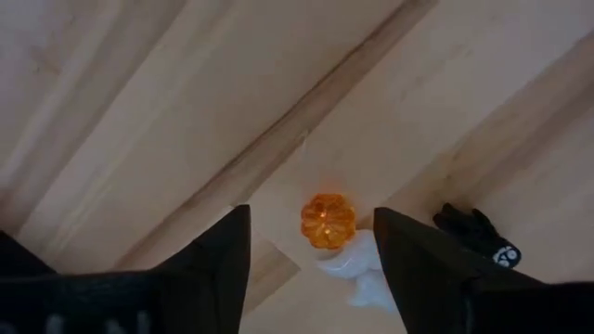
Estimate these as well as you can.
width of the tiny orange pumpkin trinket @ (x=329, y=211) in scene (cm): 2
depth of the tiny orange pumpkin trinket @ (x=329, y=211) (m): 0.12
